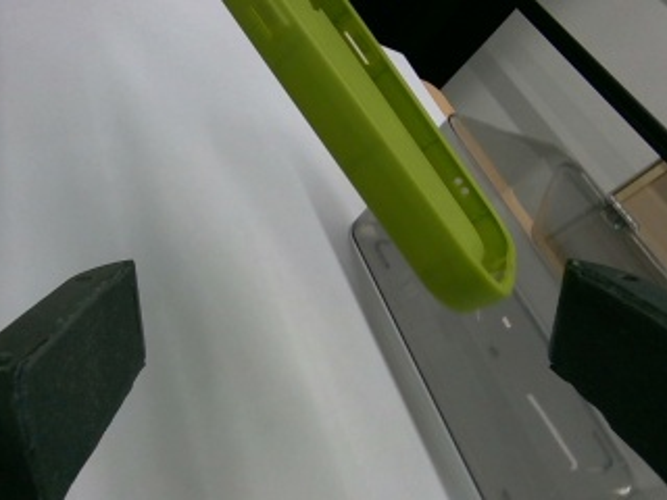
Q: Kindly provide the distance between point (390, 319) and point (219, 192). [cm] Round it.
A: Approximately 13 cm.
Q: What is the depth value of point (578, 80)? [cm] Round it.
A: Approximately 139 cm.
Q: Need the camera-distance difference: point (219, 192) minus point (376, 59). [cm] Round it.
A: Approximately 8 cm.
Q: Could you tell me how far apart point (219, 213) and point (376, 59) really are? [cm] Round it.
A: Approximately 12 cm.
